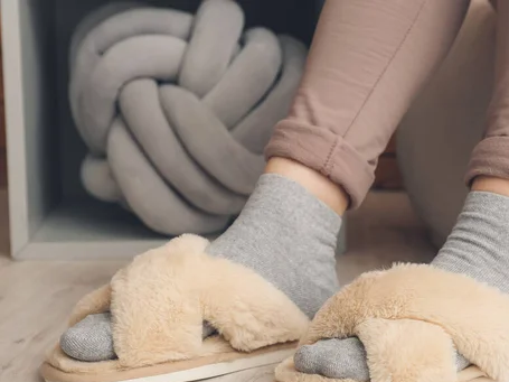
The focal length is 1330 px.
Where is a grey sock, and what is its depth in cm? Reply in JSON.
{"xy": [262, 248], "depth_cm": 107.8}
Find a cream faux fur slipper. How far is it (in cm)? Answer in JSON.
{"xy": [429, 347], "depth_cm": 97.9}
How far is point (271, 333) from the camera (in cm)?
106.3
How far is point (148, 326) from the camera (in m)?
1.012
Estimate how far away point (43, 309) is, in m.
1.247
